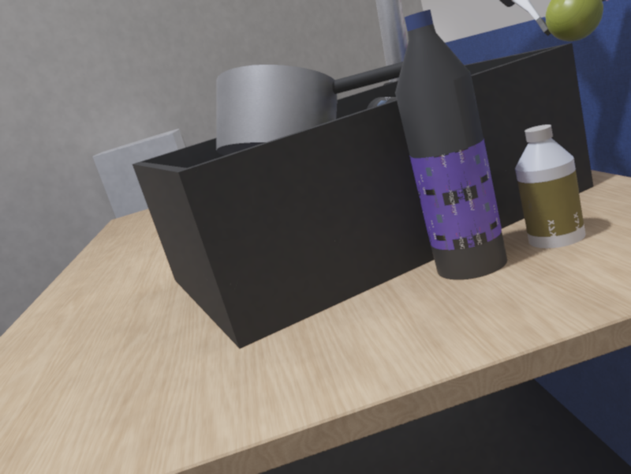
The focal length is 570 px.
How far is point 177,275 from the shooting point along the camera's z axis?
0.973m

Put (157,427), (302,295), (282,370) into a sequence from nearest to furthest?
(157,427) < (282,370) < (302,295)

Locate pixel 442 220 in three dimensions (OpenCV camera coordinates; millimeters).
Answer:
(151, -19, 680)

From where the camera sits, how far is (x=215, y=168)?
0.643 m

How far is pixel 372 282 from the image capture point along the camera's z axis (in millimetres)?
749

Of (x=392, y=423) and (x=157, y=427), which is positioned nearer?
(x=392, y=423)

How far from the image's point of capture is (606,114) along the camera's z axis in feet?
3.912

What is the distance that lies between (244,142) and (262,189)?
8.58 inches

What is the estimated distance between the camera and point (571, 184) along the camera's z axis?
27.20 inches

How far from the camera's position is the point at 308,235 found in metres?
0.702

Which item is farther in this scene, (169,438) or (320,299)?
(320,299)

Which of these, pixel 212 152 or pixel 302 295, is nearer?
pixel 302 295

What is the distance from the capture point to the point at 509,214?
829 mm

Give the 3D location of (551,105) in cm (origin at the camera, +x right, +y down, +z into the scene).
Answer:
(34.3, -19.1, 83.4)

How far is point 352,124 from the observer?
2.315ft

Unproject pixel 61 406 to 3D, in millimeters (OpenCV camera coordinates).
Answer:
(-295, 197, 670)

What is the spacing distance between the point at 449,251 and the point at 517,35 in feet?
3.182

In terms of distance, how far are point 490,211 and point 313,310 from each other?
0.805 ft

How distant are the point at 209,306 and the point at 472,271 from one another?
34.7 centimetres

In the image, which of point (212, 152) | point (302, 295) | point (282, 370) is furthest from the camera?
point (212, 152)

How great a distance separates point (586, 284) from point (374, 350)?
0.232m

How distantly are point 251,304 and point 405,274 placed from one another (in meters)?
0.214

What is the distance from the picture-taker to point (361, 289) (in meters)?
0.743
